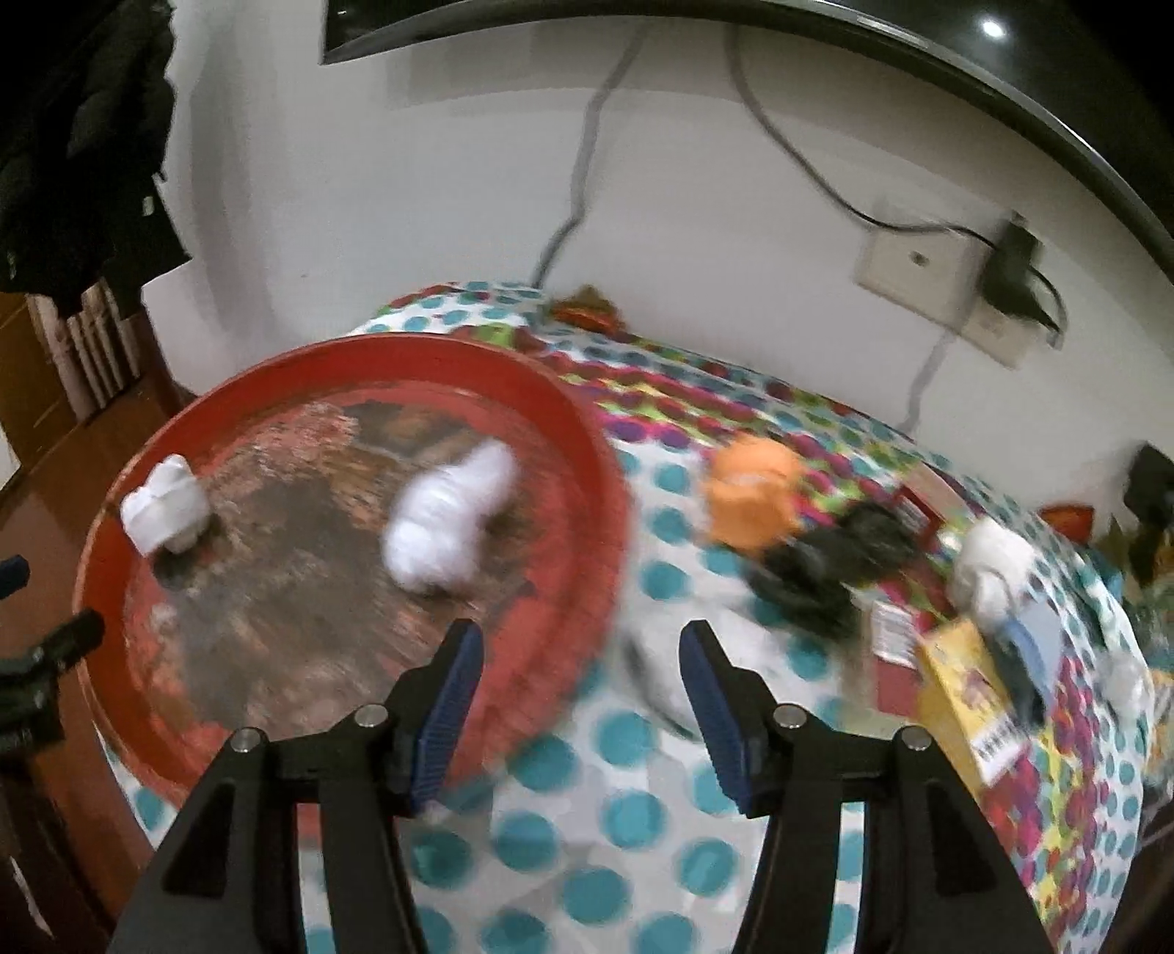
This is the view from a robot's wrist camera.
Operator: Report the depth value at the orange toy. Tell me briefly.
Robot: Its depth is about 8.0 inches.
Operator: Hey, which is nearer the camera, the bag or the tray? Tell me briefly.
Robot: The nearer one is the bag.
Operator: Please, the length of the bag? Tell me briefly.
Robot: Roughly 3.1 inches.
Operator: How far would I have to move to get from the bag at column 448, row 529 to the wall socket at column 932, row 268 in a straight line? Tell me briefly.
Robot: ~15.3 inches
